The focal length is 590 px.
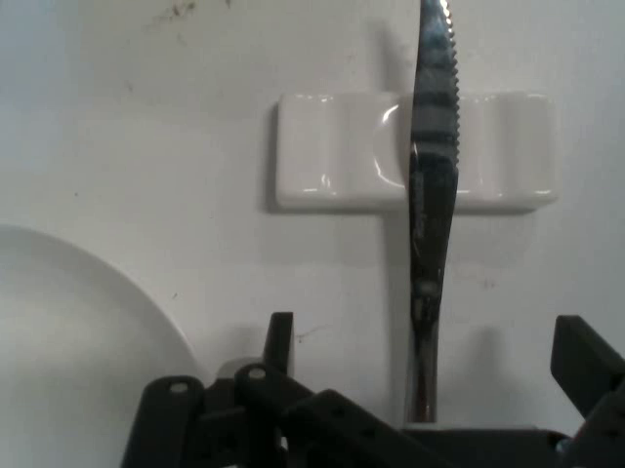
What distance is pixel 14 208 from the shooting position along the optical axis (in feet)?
0.762

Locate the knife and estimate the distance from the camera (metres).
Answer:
(430, 224), 0.225 metres

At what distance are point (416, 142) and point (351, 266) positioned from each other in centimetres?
5.5

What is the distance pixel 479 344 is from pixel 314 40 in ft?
0.453

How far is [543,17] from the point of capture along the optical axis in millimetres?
240

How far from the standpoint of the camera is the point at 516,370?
235mm

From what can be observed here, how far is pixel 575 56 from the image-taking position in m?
0.240

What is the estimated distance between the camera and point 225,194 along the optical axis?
0.235 metres

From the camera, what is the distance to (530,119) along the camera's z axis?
0.226 metres

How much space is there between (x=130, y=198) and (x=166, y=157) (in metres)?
0.021

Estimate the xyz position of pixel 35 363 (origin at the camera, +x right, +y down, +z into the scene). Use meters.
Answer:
(-0.105, 0.049, 0.225)

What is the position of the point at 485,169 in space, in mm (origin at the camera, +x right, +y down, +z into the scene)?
(65, -24, 225)

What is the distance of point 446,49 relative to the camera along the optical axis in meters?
0.223

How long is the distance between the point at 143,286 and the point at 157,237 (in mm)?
20

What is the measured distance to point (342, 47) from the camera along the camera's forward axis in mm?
238
